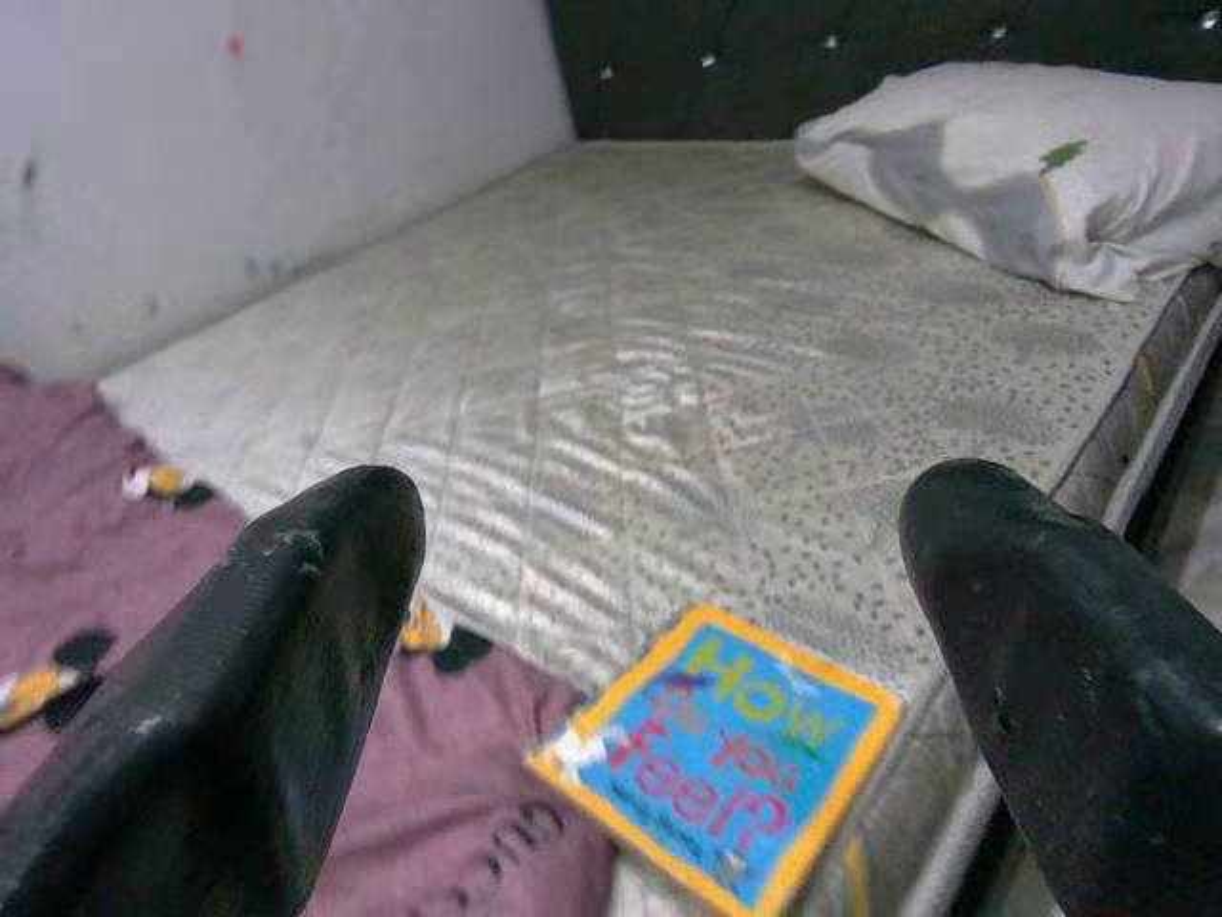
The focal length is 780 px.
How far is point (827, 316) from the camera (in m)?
0.910
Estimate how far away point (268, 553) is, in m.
0.072
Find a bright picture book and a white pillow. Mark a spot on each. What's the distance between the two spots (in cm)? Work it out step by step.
Bright picture book: pixel (724, 751), depth ≈ 46.5 cm
White pillow: pixel (1012, 161), depth ≈ 88.6 cm
Difference across the image ≈ 64.8 cm
Depth difference = 88.6 − 46.5 = 42.1 cm
Straight-line distance = √(difference across the image² + depth difference²) = √(64.8² + 42.1²) = 77.3 cm
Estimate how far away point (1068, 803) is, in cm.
6.9
